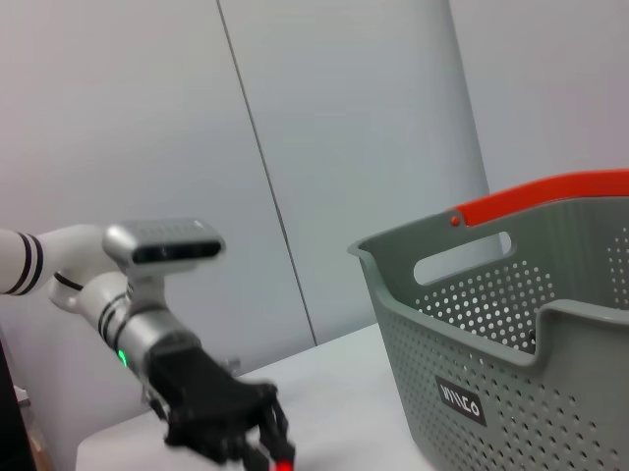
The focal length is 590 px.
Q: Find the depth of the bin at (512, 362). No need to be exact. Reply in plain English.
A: Relative to the camera, the bin at (512, 362) sits at a depth of 32 centimetres.
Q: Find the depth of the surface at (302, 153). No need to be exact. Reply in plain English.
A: Relative to the camera, the surface at (302, 153) sits at a depth of 88 centimetres.
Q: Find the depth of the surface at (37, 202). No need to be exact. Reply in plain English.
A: Relative to the camera, the surface at (37, 202) sits at a depth of 78 centimetres.
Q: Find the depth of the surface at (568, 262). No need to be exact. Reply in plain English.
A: Relative to the camera, the surface at (568, 262) sits at a depth of 61 centimetres.
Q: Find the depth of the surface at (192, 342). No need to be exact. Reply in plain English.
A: Relative to the camera, the surface at (192, 342) sits at a depth of 53 centimetres.
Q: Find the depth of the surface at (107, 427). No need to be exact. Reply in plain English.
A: Relative to the camera, the surface at (107, 427) sits at a depth of 82 centimetres.
